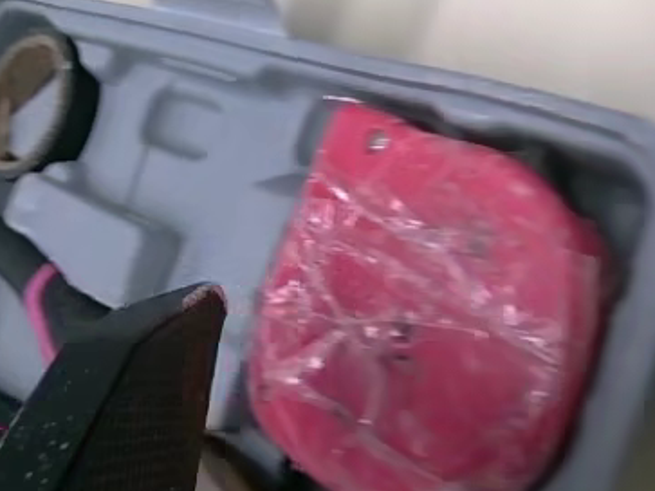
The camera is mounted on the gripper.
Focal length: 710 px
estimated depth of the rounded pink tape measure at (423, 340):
104 mm
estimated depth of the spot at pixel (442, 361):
101 mm
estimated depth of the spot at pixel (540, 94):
101 mm
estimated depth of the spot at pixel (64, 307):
166 mm
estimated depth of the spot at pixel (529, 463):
90 mm
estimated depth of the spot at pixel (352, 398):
111 mm
